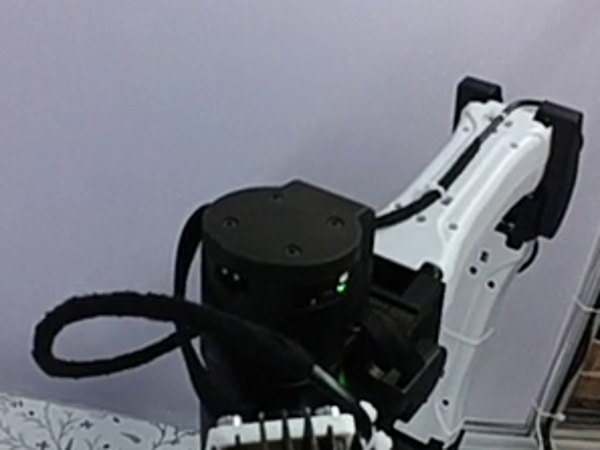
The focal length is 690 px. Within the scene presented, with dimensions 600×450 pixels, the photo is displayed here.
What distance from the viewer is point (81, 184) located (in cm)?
72.3

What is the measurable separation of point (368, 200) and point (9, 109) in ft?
1.323

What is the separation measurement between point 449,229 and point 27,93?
0.509 metres

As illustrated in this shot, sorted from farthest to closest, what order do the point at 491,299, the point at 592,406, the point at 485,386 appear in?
1. the point at 592,406
2. the point at 485,386
3. the point at 491,299

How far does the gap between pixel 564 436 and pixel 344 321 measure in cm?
76.8

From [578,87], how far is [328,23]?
288mm

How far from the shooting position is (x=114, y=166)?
718 millimetres

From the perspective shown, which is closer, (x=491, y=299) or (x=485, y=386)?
(x=491, y=299)

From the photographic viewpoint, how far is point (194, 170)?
72.4cm

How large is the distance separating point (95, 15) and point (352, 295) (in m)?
0.539

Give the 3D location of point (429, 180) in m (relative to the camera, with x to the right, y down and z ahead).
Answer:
(0.076, -0.026, 0.401)

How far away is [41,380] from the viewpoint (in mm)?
798

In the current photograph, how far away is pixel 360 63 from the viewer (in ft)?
2.282

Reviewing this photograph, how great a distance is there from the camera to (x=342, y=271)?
22.8 centimetres

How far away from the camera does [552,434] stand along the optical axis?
84.2 centimetres

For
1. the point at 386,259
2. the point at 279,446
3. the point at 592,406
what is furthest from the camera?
the point at 592,406

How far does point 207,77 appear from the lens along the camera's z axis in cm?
69.2

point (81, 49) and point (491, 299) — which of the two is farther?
point (81, 49)

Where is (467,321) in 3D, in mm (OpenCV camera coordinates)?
(129, 75, 517)

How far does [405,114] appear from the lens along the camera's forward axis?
28.16 inches

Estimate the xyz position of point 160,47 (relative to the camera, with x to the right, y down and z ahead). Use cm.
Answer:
(-14.3, -18.1, 68.0)

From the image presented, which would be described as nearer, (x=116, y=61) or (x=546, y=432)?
(x=116, y=61)

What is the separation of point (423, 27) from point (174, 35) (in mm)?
255
